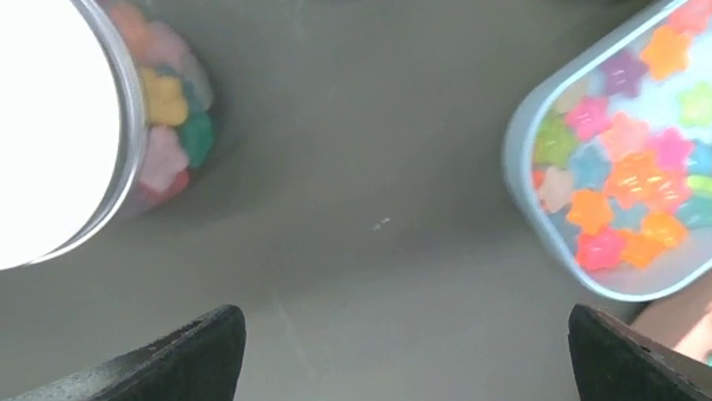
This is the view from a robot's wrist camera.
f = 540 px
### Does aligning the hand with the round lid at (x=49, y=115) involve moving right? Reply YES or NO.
NO

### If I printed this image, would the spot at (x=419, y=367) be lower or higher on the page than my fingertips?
lower

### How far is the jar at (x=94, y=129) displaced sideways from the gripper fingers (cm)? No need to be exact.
8 centimetres to the left

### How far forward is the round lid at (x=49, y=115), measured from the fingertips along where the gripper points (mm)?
30 millimetres

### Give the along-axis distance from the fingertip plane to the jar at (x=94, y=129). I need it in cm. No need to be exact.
3 centimetres

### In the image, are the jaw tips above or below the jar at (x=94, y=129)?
below

